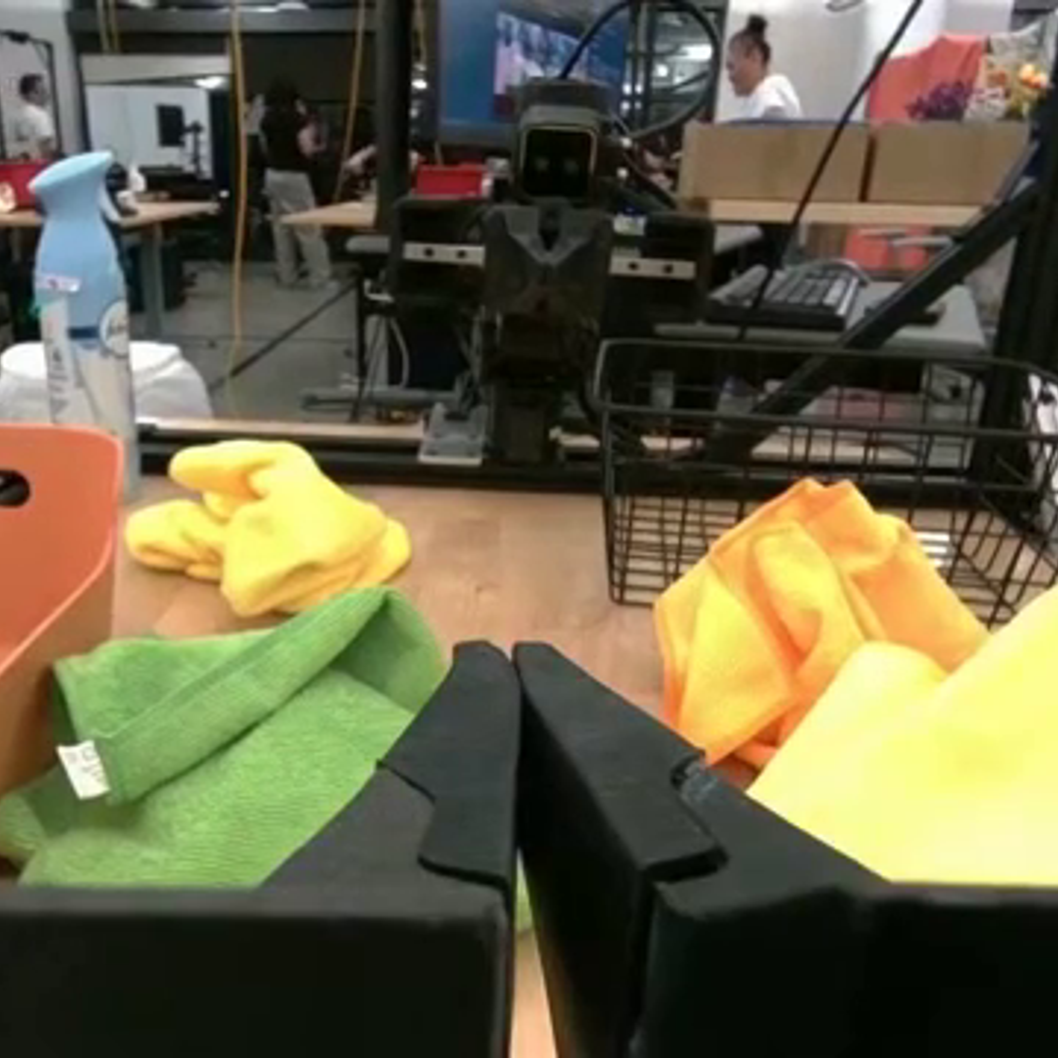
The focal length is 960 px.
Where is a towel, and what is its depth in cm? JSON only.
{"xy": [277, 539], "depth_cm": 52.2}
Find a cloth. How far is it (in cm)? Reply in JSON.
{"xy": [812, 583], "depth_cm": 40.1}
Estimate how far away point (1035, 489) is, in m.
0.665
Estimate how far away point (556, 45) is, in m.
1.449
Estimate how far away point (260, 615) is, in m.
0.548
